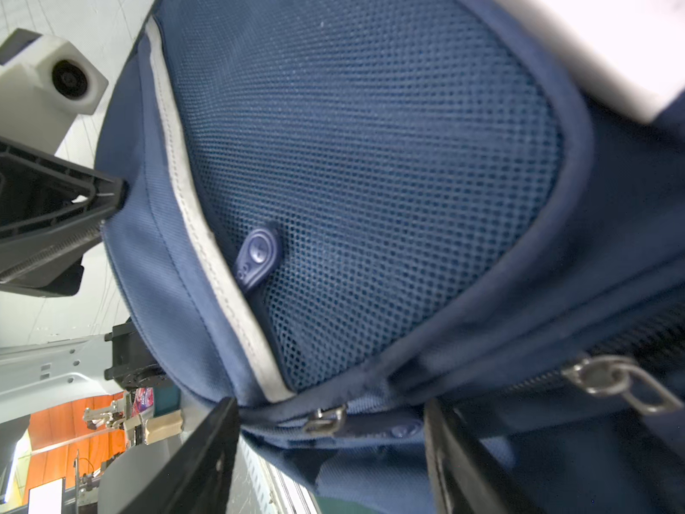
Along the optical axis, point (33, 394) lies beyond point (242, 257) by 21.9 cm.
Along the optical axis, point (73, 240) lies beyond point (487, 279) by 7.1 cm.
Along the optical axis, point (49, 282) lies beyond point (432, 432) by 7.6 cm.
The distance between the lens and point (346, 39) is 8.3 cm.
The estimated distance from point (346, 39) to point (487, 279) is 7.3 cm.
